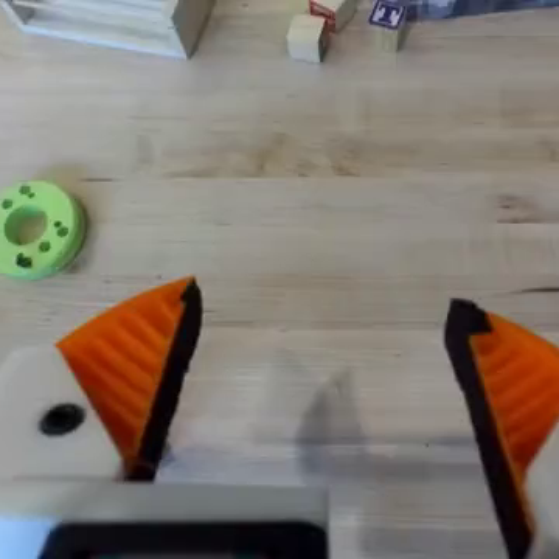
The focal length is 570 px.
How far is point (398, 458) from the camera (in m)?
0.422
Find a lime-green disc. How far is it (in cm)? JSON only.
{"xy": [33, 222], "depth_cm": 50.1}
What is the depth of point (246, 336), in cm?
45.9
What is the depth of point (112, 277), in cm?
48.4
